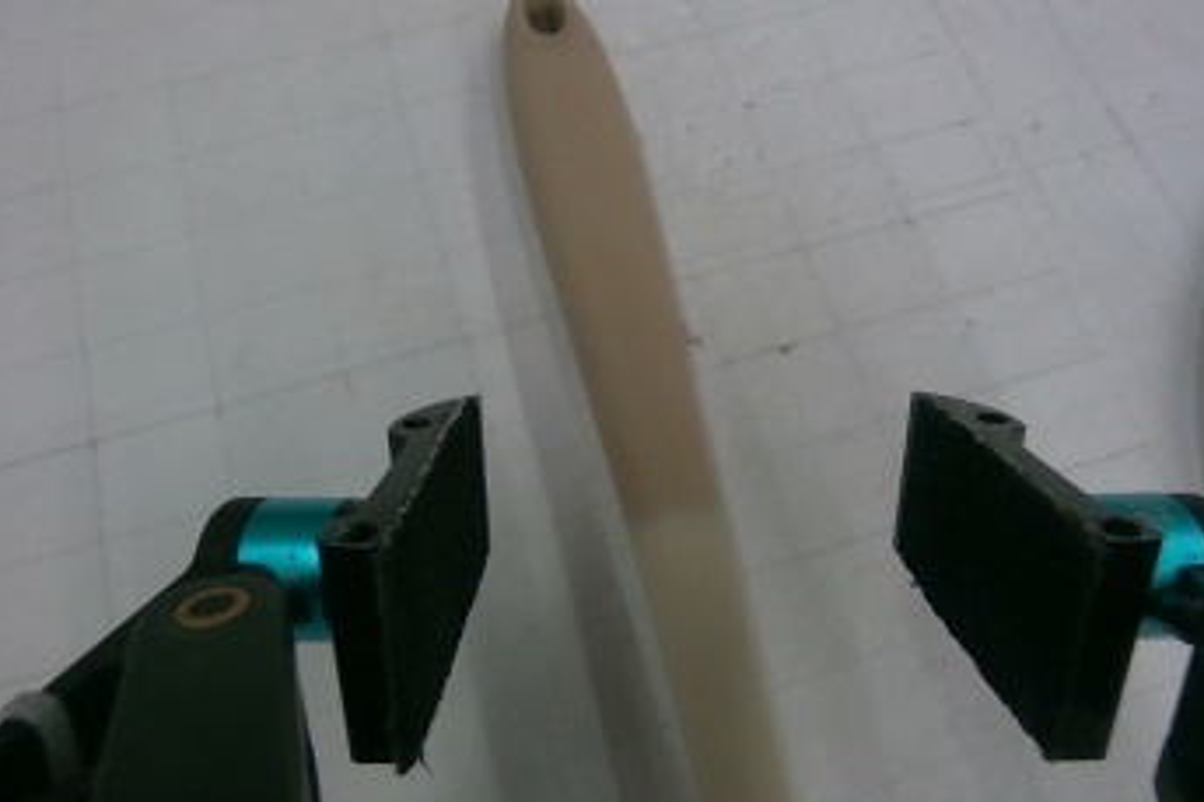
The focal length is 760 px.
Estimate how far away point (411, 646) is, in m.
0.07
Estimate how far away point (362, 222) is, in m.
0.16
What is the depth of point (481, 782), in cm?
12.5
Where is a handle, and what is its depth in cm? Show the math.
Pixel: (645, 404)
Endpoints: (601, 434), (702, 408)
Apparent size = sqrt((702 - 601)^2 + (434 - 408)^2) = 104 px
Physical size: about 1.8 cm
Depth = focal length * physical size / apparent size = 760 * 1.8 / 104 = 13.2 cm
